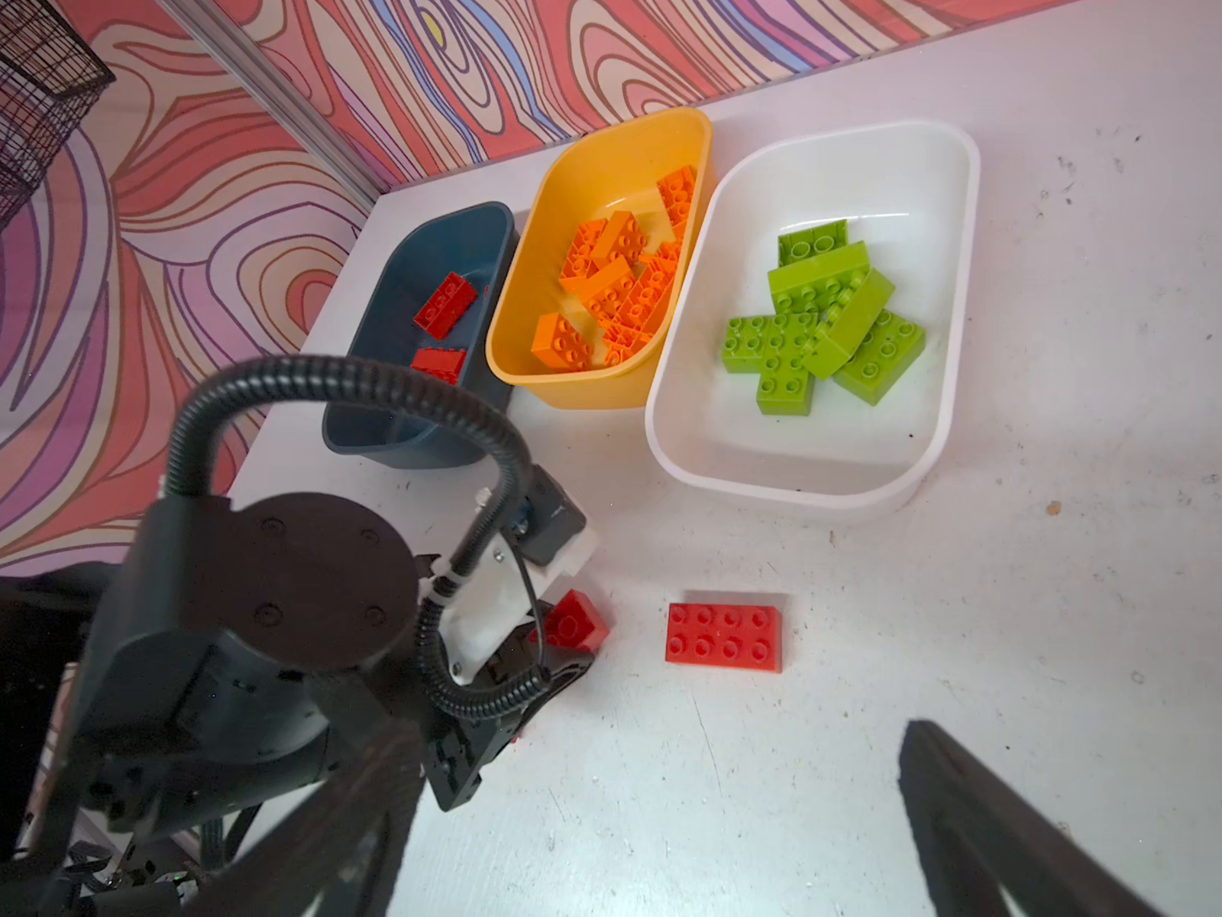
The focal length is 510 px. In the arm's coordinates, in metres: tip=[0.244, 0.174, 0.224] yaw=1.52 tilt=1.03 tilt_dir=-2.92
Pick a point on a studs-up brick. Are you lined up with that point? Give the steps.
Studs-up brick: pixel (716, 635)
Where the gripper would land if lowered vertically: (820, 753)
Gap right in the image ≈ -0.046 m
Gap up in the image ≈ 0.055 m
Image right, in the arm's axes = (cos(yaw), sin(yaw)) = (cos(1.52), sin(1.52)) = (0.051, 0.999)
Image up, in the arm's axes = (-sin(yaw), cos(yaw)) = (-0.999, 0.051)
Move = gap right * image right + gap up * image up = -0.046 * (0.051, 0.999) + 0.055 * (-0.999, 0.051) = (-0.057, -0.043) m
Target = tip + move = (0.244, 0.174) + (-0.057, -0.043) = (0.187, 0.131) m
Length of the move = sqrt((-0.057)^2 + (-0.043)^2) = 0.071 m
Lined up (within 0.02 m)? 0.071 >= 0.02, so no
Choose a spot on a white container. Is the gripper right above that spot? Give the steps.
White container: pixel (838, 466)
Where the gripper would land if lowered vertically: (820, 753)
Gap right in the image ≈ 0.035 m
Gap up in the image ≈ 0.145 m
Image right, in the arm's axes = (cos(yaw), sin(yaw)) = (cos(1.52), sin(1.52)) = (0.051, 0.999)
Image up, in the arm's axes = (-sin(yaw), cos(yaw)) = (-0.999, 0.051)
Move = gap right * image right + gap up * image up = 0.035 * (0.051, 0.999) + 0.145 * (-0.999, 0.051) = (-0.143, 0.042) m
Target = tip + move = (0.244, 0.174) + (-0.143, 0.042) = (0.101, 0.216) m
Length of the move = sqrt((-0.143)^2 + 0.042^2) = 0.149 m
Lined up (within 0.02 m)? 0.149 >= 0.02, so no
